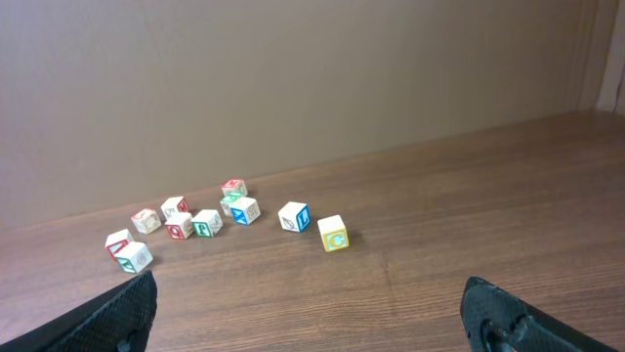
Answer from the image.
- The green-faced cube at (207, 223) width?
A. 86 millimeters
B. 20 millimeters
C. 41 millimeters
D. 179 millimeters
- C.
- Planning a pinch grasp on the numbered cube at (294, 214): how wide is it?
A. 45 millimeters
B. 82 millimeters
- A.
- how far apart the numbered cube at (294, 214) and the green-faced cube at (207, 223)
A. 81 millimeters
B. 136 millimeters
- B.
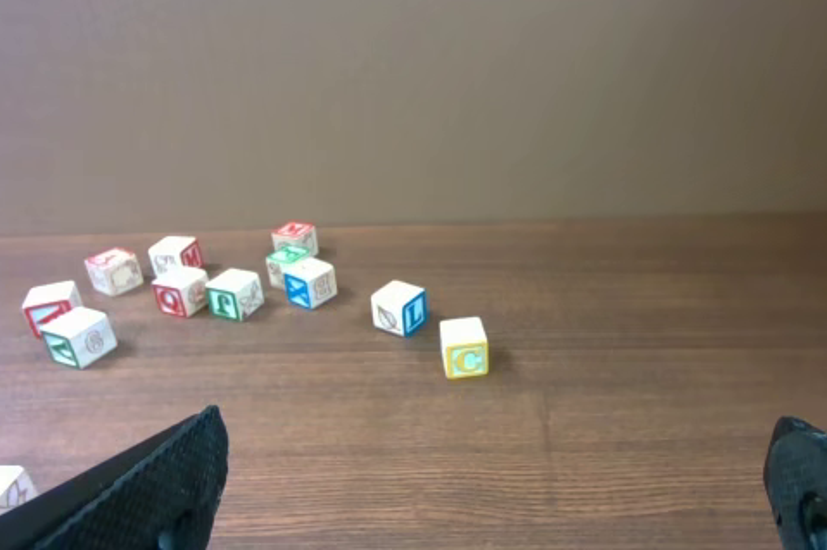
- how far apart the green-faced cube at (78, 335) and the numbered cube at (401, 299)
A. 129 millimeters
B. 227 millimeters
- B.
